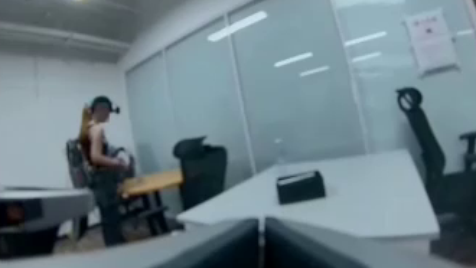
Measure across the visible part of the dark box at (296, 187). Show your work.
Physical size ≈ 18.9 cm
Edge pixels: (277, 191), (323, 183)
Apparent size = √((323 - 277)² + (191 - 183)²) = 47 px
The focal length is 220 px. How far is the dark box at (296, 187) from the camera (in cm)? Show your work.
Depth = focal length · physical size / apparent size = 220 · 18.9 / 47 = 88.5 cm
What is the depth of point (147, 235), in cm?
229.4
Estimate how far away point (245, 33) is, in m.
2.155
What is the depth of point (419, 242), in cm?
42.7
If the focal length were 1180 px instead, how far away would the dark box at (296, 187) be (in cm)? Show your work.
Depth = focal length · physical size / apparent size = 1180 · 18.9 / 47 = 474.5 cm
